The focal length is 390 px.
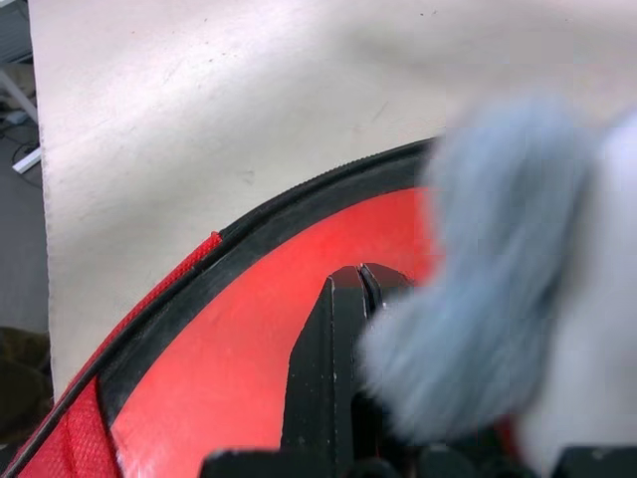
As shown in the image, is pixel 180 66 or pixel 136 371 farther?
pixel 180 66

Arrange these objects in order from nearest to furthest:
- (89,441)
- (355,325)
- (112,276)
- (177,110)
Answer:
(355,325)
(89,441)
(112,276)
(177,110)

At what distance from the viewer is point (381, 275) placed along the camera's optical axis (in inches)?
3.17

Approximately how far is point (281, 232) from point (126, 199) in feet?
0.281

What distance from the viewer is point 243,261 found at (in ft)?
0.410

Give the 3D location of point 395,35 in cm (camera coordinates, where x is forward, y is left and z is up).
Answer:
(21.0, -4.4, 11.1)

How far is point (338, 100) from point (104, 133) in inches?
4.92

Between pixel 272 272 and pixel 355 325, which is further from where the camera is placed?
pixel 272 272

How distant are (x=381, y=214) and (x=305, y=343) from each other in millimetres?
62

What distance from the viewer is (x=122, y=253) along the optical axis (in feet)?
0.505

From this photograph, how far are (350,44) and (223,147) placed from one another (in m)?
0.095

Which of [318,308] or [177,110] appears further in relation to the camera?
[177,110]

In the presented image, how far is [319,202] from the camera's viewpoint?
13.2 centimetres

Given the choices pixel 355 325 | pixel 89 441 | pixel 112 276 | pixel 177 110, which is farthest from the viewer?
pixel 177 110

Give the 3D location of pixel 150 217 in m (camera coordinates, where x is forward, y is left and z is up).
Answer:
(0.163, 0.068, 0.009)

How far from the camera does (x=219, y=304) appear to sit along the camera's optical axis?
4.66 inches

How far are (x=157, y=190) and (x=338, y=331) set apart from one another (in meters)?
0.131

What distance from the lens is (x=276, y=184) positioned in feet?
0.487

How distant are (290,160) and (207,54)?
11.6 cm

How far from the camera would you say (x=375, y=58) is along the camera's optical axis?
199 mm

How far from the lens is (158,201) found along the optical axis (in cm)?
16.7

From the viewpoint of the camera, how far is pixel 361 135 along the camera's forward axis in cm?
16.6

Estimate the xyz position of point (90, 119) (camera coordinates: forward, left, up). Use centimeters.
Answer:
(21.5, 12.5, 6.7)
